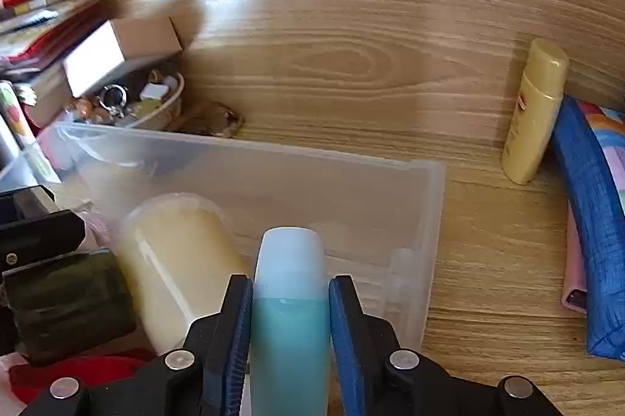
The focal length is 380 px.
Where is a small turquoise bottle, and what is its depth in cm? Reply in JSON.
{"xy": [291, 309], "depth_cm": 11.0}
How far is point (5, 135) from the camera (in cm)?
26.8
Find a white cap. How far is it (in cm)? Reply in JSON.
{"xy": [291, 270], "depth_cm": 11.9}
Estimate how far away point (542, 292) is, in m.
0.183
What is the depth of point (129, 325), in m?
0.142
